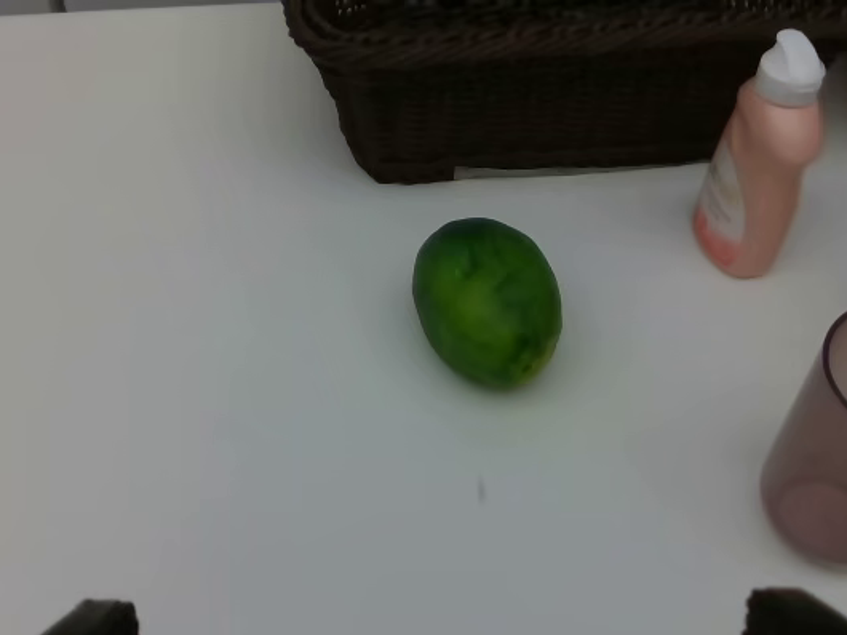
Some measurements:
**Would a person facing the camera see the pink white-capped bottle seen at (756, 168) to the left of the green round fruit seen at (485, 303)? Return JSON.**
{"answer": "yes"}

**If the green round fruit seen at (485, 303) stays put and the pink white-capped bottle seen at (756, 168) is nudged so they separate, which way is the pink white-capped bottle seen at (756, 168) nudged, left or right, as the camera sees it? Return JSON.**
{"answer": "right"}

